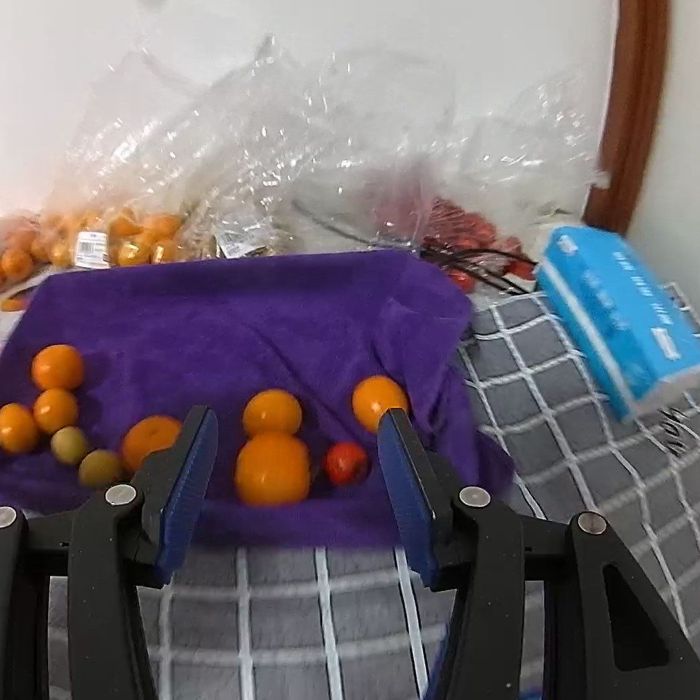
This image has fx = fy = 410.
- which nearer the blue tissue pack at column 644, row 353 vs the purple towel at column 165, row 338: the blue tissue pack
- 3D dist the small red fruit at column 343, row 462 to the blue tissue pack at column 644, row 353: 21 cm
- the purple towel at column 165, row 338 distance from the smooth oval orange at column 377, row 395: 17 cm
